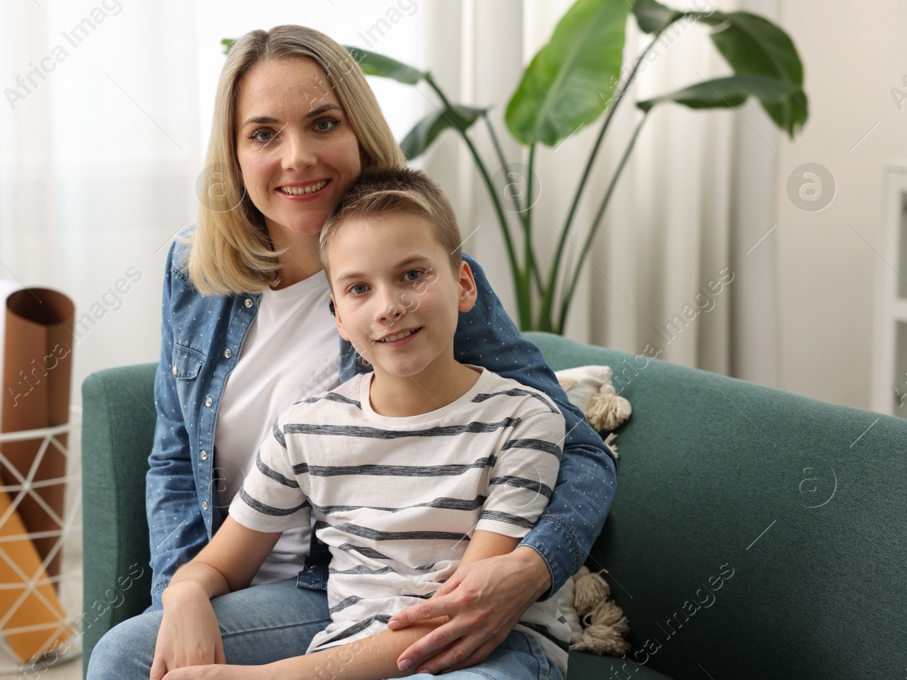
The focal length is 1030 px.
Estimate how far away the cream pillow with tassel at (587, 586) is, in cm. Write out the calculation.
Edges: (592, 365), (596, 654)
Actual size ≈ 39.2 cm
Size in pixels = √((596 − 592)² + (654 − 365)²) = 289 px
Distance = focal length × actual size ÷ size in pixels = 1030 × 39.2 ÷ 289 = 139.7 cm
